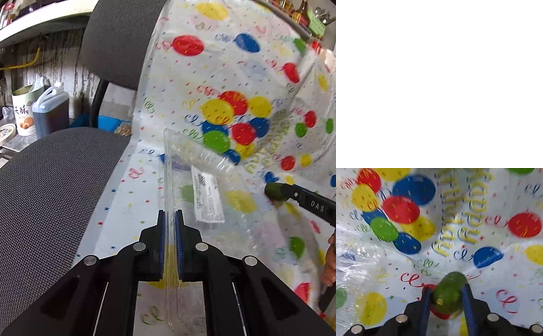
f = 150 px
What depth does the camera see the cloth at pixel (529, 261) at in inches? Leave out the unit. 7.0
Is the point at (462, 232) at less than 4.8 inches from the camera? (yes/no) No
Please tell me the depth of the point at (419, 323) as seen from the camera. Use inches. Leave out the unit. 3.0
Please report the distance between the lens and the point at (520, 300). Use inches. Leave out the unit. 5.4
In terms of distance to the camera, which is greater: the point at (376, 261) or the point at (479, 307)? point at (376, 261)
